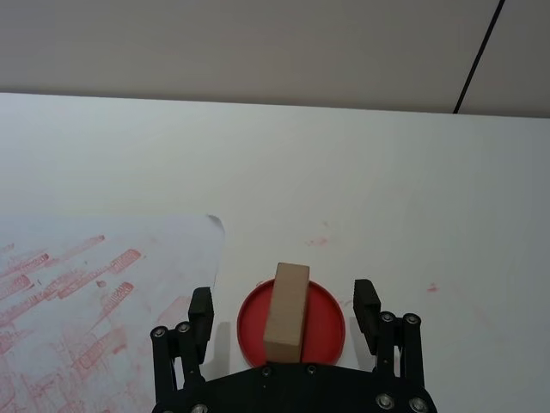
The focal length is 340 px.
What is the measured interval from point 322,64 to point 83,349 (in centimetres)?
31.6

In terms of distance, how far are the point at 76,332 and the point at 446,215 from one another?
277mm

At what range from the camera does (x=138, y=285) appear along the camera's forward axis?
0.762 ft

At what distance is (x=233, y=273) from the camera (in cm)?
24.0

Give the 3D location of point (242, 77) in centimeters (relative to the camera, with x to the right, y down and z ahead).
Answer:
(-3.5, -14.1, 36.9)

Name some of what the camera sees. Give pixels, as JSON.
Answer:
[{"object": "stamp", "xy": [286, 312]}]

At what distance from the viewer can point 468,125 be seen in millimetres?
328

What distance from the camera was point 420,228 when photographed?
262 millimetres

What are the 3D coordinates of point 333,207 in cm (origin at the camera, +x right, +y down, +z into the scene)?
(4.7, 0.1, 27.5)

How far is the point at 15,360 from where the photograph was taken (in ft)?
0.65

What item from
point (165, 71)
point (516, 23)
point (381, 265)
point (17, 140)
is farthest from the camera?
point (165, 71)

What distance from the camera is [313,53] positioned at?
0.34m

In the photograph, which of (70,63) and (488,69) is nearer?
(488,69)

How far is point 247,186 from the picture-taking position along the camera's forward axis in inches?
11.52

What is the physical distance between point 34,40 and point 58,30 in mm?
36

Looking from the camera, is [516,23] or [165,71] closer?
[516,23]

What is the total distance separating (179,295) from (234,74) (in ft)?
0.81

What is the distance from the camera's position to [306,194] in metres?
0.28
